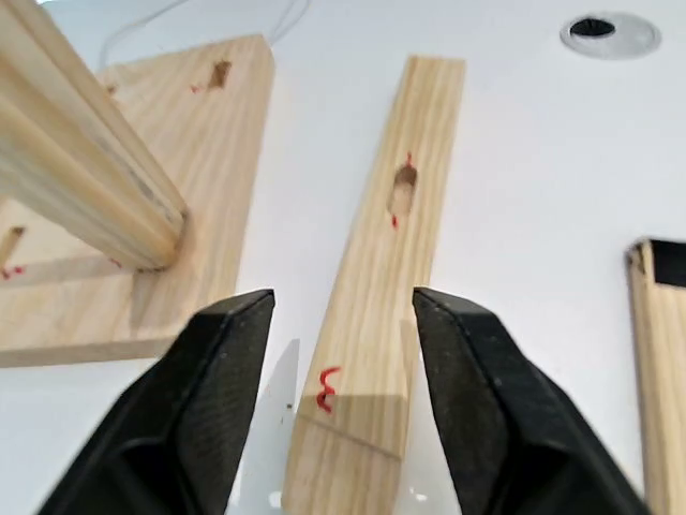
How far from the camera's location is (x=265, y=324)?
0.313 feet

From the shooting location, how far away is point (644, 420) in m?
0.10

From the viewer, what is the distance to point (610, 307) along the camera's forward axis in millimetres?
125

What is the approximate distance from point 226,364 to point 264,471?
0.233ft

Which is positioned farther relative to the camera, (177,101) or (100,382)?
(177,101)

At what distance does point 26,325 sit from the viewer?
0.14 metres

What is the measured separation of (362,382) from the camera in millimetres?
112

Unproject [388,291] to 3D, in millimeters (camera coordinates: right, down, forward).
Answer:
(18, 6, 128)

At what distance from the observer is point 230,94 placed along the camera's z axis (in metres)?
0.20

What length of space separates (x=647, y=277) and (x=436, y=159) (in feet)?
0.32

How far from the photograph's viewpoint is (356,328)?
0.12 m

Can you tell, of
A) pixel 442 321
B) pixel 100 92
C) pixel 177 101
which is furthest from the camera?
pixel 177 101

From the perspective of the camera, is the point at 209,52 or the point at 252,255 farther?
the point at 209,52

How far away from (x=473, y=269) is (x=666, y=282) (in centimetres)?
6.6

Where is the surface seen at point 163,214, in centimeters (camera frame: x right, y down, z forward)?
(-7.3, -2.6, 13.3)

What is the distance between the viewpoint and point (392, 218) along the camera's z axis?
14.5 cm

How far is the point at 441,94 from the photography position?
181 millimetres

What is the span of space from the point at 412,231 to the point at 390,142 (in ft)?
0.19

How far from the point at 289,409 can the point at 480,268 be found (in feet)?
0.32

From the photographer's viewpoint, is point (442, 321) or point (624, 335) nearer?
point (442, 321)

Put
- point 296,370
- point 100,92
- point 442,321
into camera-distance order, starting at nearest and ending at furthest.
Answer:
point 442,321
point 100,92
point 296,370

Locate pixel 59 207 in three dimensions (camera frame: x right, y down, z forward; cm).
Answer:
(-8.4, -2.1, 9.7)

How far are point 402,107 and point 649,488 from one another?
7.42 inches
